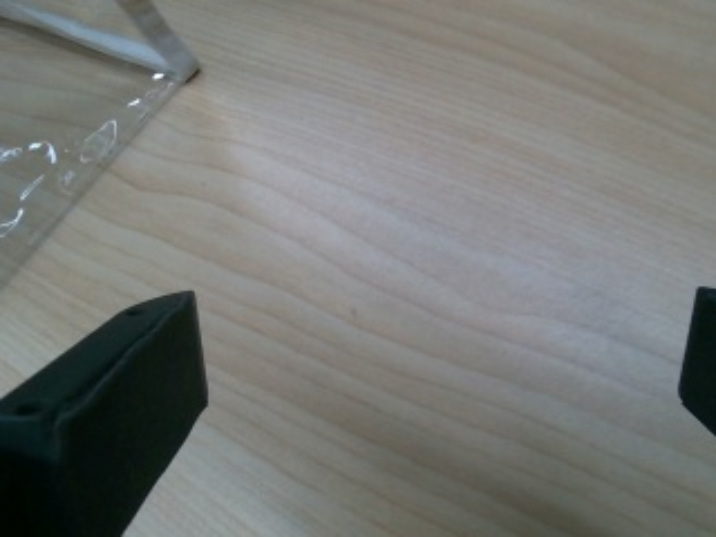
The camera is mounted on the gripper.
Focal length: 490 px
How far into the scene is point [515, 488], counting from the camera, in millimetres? Roughly 122 mm from the viewpoint.
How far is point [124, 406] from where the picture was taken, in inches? Roughly 2.6 in.
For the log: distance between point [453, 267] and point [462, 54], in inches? About 3.6 in, straight-line.
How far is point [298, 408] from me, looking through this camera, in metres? Close to 0.141 m.
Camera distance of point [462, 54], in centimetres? It's roughly 18.7 cm from the lens.
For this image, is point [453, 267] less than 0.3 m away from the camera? yes
